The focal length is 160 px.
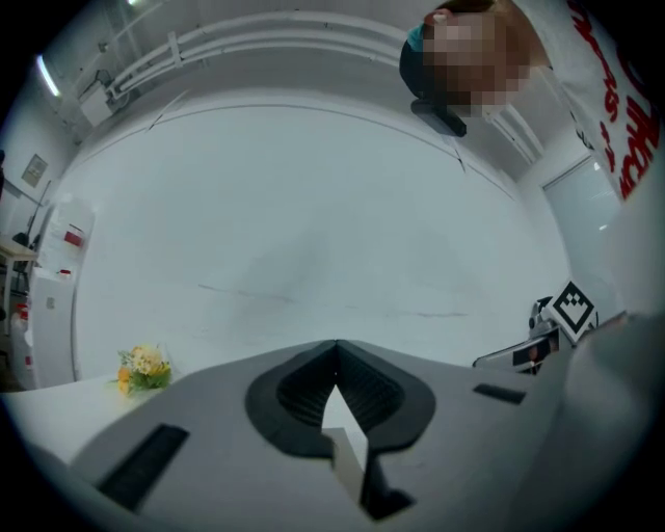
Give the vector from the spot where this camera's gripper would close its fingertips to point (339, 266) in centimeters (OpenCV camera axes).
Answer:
(1.1, -4.9, 36.7)

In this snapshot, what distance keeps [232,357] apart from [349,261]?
17.73 inches

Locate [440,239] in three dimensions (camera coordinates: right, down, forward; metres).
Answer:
(0.450, -0.108, 0.582)

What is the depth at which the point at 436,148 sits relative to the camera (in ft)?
2.55

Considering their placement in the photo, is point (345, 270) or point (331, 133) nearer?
point (345, 270)

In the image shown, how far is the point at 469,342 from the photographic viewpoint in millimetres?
493

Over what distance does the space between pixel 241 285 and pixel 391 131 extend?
107.8 centimetres

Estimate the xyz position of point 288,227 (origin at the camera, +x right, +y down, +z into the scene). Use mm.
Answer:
(-141, -121, 480)

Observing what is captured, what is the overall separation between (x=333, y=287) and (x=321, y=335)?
0.14 meters

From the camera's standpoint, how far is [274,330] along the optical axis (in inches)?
15.72

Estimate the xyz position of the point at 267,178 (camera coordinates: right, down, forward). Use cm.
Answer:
(-24.1, -32.1, 51.1)

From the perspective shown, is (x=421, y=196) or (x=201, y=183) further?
(x=421, y=196)

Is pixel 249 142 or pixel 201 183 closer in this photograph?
pixel 201 183

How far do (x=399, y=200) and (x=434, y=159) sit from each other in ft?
1.69

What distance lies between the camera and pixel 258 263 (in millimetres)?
437

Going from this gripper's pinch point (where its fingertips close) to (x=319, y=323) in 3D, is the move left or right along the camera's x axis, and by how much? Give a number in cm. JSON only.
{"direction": "left", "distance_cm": 4.6}

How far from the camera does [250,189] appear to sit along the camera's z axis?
49.0 centimetres

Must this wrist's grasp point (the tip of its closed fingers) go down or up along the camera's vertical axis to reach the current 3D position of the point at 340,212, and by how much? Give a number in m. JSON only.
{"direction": "up", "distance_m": 0.235}

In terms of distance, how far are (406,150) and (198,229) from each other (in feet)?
3.37

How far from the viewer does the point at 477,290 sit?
56.3 centimetres

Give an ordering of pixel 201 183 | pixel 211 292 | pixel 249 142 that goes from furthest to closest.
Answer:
pixel 249 142 → pixel 201 183 → pixel 211 292

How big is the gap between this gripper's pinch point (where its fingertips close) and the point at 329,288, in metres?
0.35

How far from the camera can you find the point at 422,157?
70.9cm

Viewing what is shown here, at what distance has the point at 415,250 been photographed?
54.3cm

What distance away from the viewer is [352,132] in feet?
2.15

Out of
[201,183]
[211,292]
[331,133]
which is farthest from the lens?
[331,133]

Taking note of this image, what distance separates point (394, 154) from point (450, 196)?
0.37 meters
